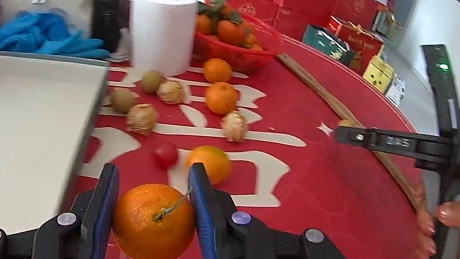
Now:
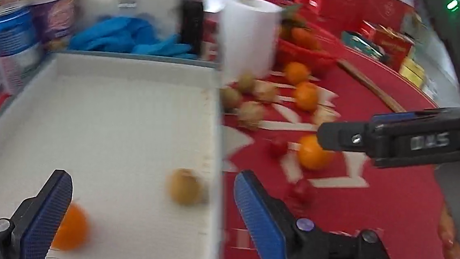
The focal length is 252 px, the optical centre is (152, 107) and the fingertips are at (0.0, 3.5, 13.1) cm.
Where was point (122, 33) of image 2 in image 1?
[32, 30]
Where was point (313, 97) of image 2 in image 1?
[224, 99]
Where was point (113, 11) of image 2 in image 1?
[29, 7]
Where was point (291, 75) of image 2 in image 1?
[208, 73]
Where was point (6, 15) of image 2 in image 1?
out of view
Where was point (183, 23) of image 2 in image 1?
[94, 17]
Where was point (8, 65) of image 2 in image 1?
out of view
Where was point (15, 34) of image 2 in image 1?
out of view
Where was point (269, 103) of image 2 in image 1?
[175, 104]
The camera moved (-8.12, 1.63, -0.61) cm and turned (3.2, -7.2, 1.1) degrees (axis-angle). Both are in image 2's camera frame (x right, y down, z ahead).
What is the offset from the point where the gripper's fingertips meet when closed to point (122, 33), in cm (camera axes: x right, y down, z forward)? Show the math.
Match in image 1: (32, 30)
Lens distortion: too large to triangulate
Estimated depth ≈ 32.4 cm
Right of the camera ≈ -4.0 cm
Down from the camera ≈ -9.8 cm
From the fingertips = (right, down, depth) - fingertips = (-4.0, -9.8, 32.4) - (0.0, 3.5, 13.1) = (-4.0, -13.3, 19.3) cm
Between the fingers? no
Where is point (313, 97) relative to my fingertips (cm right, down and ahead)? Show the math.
Match in image 1: (224, 99)
Lens distortion: too large to triangulate
Estimated depth ≈ 25.5 cm
Right of the camera ≈ 19.0 cm
Down from the camera ≈ -1.1 cm
From the fingertips = (right, down, depth) - fingertips = (19.0, -1.1, 25.5) - (0.0, 3.5, 13.1) = (19.0, -4.6, 12.4) cm
Between the fingers? no
